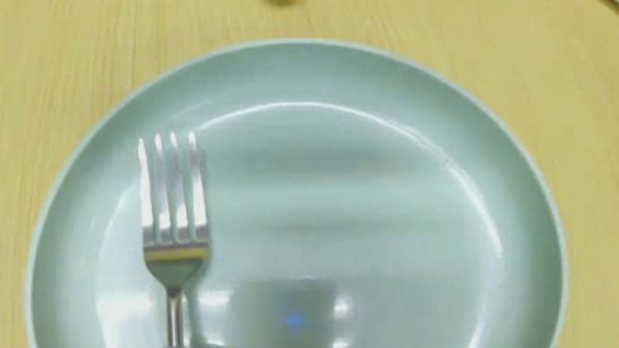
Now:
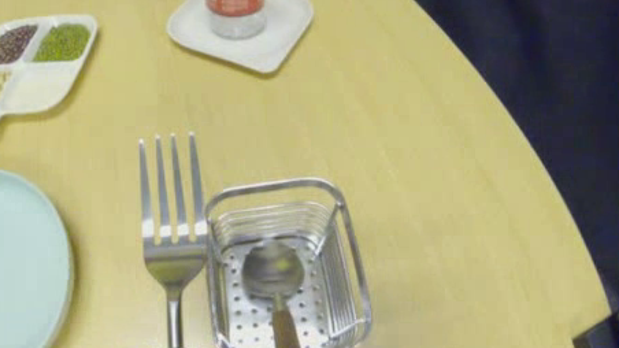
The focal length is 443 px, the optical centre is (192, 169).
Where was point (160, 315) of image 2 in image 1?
[602, 329]
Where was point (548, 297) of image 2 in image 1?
out of view
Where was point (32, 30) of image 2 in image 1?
out of view
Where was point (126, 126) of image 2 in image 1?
[513, 30]
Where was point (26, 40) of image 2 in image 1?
out of view
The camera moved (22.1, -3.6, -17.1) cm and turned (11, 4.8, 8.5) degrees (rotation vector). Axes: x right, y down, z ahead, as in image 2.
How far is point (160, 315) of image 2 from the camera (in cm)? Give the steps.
Match in image 1: (602, 329)
Lens distortion: too large to triangulate
Depth by eye ≈ 29.4 cm
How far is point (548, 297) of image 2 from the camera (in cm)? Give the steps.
Match in image 1: out of view, so can't triangulate
Depth by eye ≈ 24.2 cm
